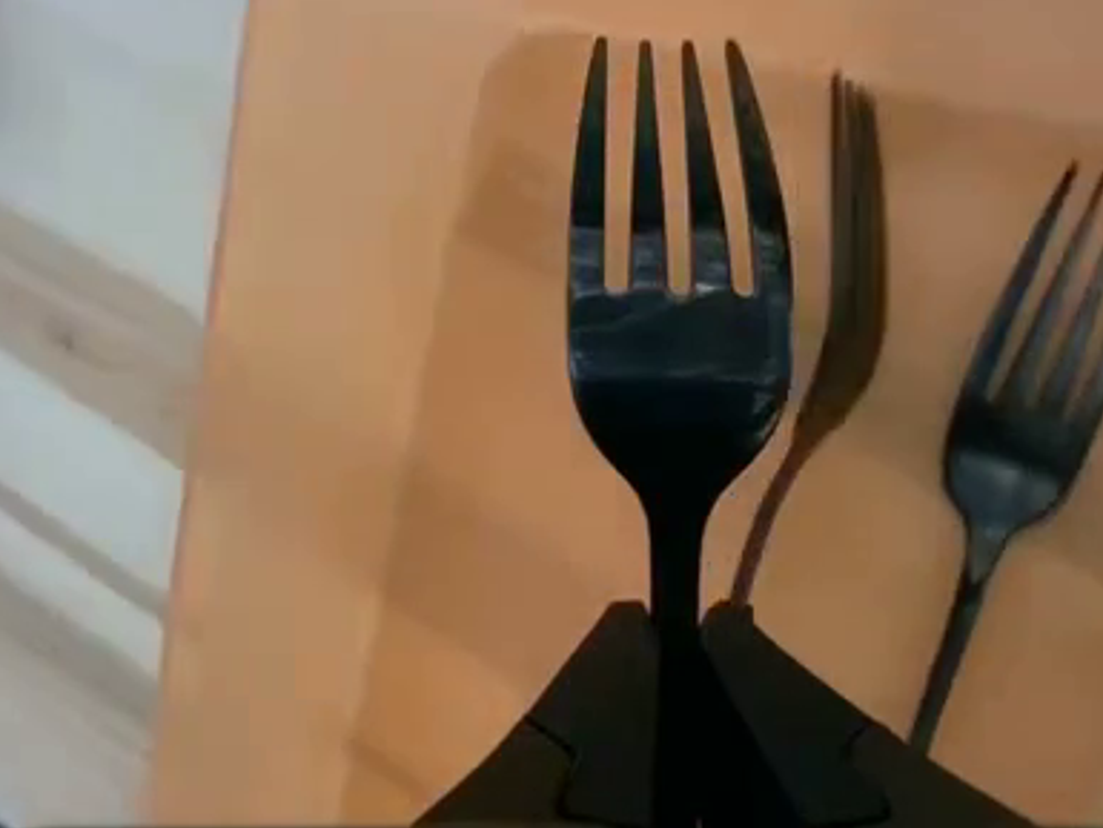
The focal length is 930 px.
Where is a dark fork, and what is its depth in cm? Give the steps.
Position in the image: (1024, 419)
Opposite edges: (952, 424), (1076, 476)
Span in the image = √((1076 - 952)² + (476 - 424)²) = 134 px
Real span ≈ 2.5 cm
Depth = focal length × real span / span in the image = 930 × 2.5 / 134 = 17.4 cm
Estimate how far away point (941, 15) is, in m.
0.178
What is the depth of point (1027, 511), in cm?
18.3
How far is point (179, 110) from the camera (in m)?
0.239
